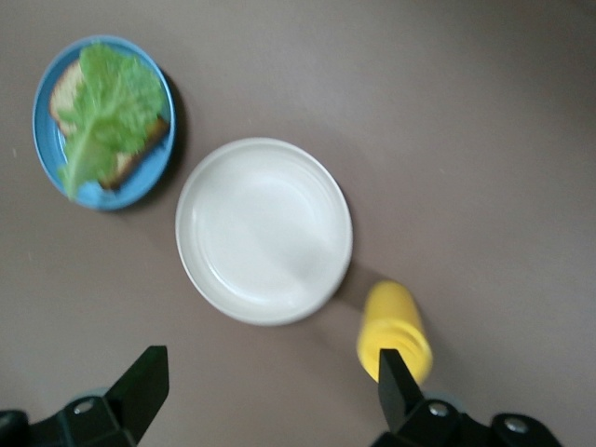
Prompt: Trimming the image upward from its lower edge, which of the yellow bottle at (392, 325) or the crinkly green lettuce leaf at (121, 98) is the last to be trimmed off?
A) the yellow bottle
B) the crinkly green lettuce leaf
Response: B)

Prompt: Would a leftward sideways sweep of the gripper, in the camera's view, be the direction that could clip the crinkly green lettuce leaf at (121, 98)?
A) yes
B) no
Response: A)

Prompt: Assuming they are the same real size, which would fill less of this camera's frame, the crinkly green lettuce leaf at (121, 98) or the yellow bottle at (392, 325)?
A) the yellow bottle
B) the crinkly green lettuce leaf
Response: B)

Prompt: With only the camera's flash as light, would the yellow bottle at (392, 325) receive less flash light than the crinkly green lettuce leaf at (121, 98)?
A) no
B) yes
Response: A)

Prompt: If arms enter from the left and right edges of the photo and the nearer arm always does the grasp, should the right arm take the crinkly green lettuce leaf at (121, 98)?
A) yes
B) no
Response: B)

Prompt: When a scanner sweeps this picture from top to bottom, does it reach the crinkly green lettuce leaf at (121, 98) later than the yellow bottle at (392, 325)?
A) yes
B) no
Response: B)

